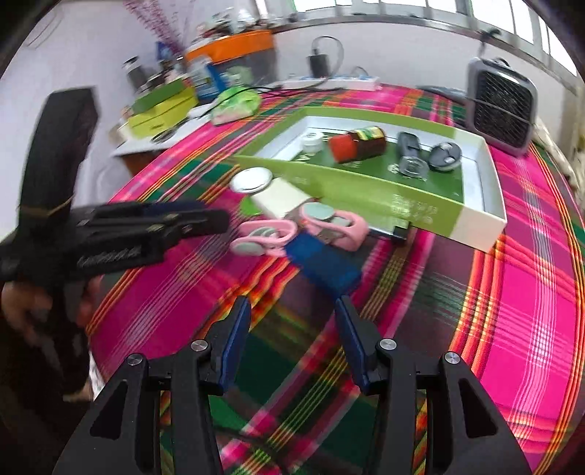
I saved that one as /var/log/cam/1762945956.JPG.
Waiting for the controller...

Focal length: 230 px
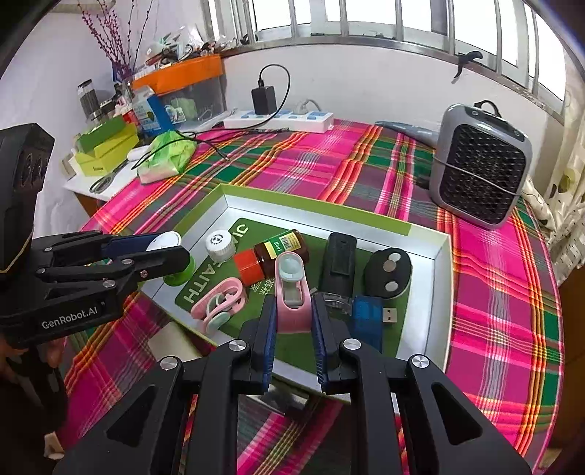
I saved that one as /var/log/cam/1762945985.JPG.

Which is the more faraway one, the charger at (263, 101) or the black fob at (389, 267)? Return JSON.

{"result": "charger"}

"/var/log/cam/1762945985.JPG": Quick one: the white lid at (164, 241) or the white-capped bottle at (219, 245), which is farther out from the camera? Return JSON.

{"result": "white-capped bottle"}

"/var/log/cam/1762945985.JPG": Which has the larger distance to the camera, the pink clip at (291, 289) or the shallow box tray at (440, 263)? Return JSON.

{"result": "shallow box tray"}

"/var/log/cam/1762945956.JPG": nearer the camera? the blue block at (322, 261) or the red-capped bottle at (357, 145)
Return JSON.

{"result": "blue block"}

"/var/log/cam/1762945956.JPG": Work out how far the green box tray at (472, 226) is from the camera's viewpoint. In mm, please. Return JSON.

{"result_mm": 119}

